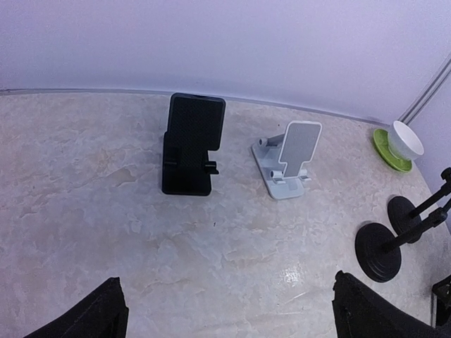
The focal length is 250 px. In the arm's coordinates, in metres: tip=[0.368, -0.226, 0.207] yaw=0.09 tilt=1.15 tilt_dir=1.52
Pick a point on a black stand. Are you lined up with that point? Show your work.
Black stand: pixel (196, 116)
Going straight down, the gripper lands at: (176, 320)
Gap right in the picture ≈ -0.009 m, after correcting for the viewing angle (in raw pixels, the point is right of the landing spot)
Gap up in the picture ≈ 0.217 m
Picture right, in the arm's axes = (cos(yaw), sin(yaw)) = (cos(0.09), sin(0.09)) = (0.996, 0.090)
Picture up, in the arm's axes = (-sin(yaw), cos(yaw)) = (-0.090, 0.996)
Move = gap right * picture right + gap up * picture up = -0.009 * (0.996, 0.090) + 0.217 * (-0.090, 0.996) = (-0.028, 0.215) m
Goal = tip + move = (0.368, -0.226) + (-0.028, 0.215) = (0.340, -0.011) m
Distance to move = sqrt((-0.028)^2 + 0.215^2) = 0.217 m
Lined up (within 0.02 m)? 0.217 >= 0.02, so no
